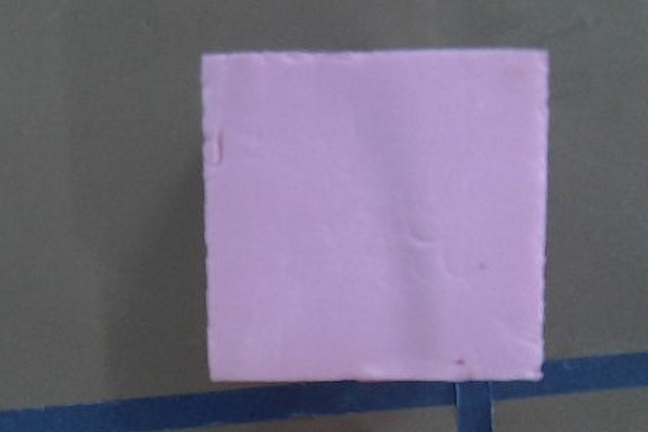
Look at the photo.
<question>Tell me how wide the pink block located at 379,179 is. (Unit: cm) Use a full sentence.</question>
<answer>The true width of the pink block located at 379,179 is 6.1 cm.</answer>
